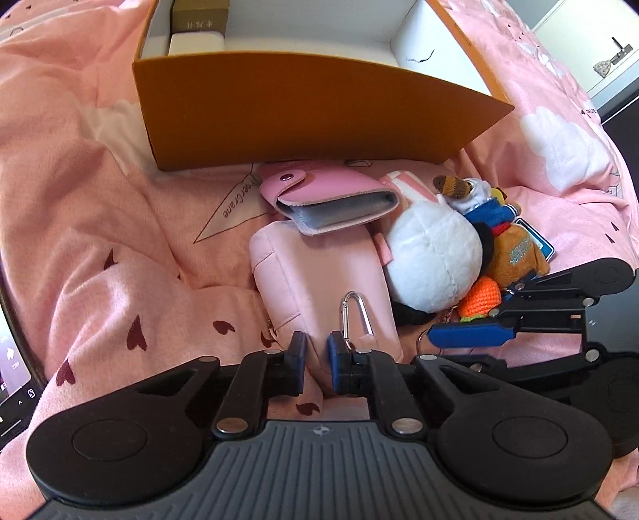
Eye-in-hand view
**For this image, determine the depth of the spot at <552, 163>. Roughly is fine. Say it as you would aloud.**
Twenty-six centimetres.

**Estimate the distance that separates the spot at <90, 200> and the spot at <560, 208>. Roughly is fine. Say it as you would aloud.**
Forty-three centimetres.

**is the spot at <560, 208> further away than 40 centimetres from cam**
No.

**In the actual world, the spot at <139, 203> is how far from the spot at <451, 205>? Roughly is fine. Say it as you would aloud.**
Twenty-four centimetres.

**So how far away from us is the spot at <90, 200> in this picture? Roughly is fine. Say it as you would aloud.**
Thirteen centimetres.

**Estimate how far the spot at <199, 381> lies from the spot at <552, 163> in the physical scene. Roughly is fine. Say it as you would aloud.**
Thirty-nine centimetres.

